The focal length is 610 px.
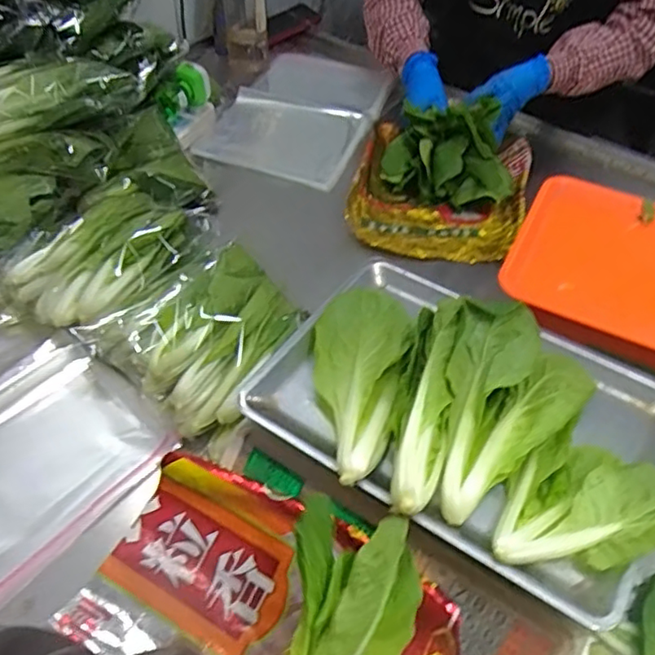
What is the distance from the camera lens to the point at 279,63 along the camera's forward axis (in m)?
1.136

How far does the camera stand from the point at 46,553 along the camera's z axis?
554 mm

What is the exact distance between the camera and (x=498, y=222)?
86.0 centimetres

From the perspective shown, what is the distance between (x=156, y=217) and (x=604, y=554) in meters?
0.541

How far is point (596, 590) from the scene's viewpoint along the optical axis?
442 mm

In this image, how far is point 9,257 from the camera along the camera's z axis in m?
0.682

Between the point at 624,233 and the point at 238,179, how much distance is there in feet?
1.846

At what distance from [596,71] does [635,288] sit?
42.3 cm

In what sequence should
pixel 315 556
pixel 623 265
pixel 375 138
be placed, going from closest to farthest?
pixel 315 556
pixel 623 265
pixel 375 138

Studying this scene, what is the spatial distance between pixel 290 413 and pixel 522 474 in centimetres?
20.4

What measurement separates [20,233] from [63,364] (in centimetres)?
16.2

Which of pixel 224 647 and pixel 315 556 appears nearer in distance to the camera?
pixel 315 556

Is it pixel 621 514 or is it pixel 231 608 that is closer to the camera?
pixel 621 514

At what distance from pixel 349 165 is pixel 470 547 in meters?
0.649

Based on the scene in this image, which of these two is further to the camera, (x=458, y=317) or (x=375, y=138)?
(x=375, y=138)

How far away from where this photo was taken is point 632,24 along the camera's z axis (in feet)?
2.889

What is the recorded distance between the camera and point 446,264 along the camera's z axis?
818 millimetres

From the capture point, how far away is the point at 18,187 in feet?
2.447

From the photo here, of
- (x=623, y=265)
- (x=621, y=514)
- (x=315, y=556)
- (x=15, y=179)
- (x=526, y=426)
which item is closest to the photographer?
(x=315, y=556)

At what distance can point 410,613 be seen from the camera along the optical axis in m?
0.421

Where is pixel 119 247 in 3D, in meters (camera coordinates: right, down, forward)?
(-0.226, -0.087, 0.657)

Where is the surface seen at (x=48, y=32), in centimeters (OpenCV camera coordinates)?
(-38.0, -40.2, 82.5)

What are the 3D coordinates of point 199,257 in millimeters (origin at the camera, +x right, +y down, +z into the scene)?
(-145, -79, 686)
